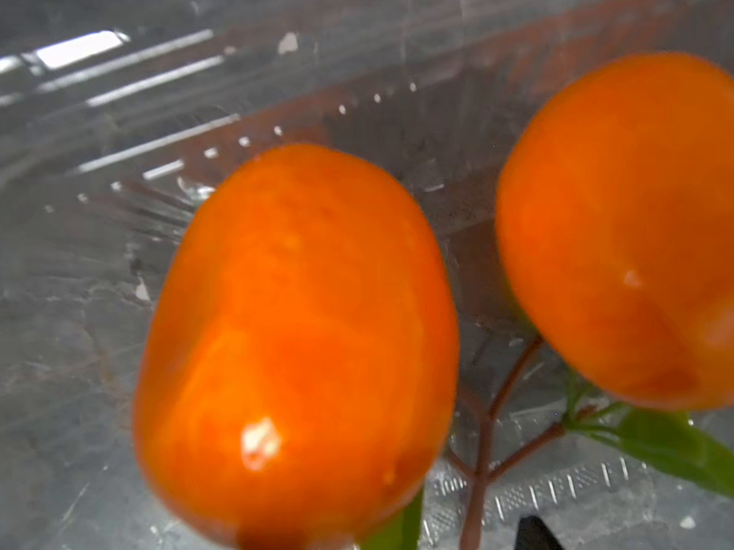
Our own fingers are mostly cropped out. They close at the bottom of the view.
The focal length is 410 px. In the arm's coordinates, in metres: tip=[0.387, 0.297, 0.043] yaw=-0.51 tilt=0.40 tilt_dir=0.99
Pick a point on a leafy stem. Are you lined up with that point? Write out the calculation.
Leafy stem: at (475, 511)
Where the gripper would land: (418, 473)
Error right in the image ≈ 0.017 m
Error up in the image ≈ -0.011 m
Image right, in the arm's axes = (cos(yaw), sin(yaw)) = (cos(-0.51), sin(-0.51)) = (0.873, -0.488)
Image up, in the arm's axes = (-sin(yaw), cos(yaw)) = (0.488, 0.873)
Move = error right × image right + error up × image up = 0.017 × (0.873, -0.488) + (-0.011) × (0.488, 0.873) = (0.009, -0.018) m
New position = tip + move = (0.387, 0.297) + (0.009, -0.018) = (0.396, 0.279) m
Distance to move = √(0.009² + (-0.018)²) = 0.02012 m
Lined up (within 0.02 m)? 0.02012 ≥ 0.02, so no
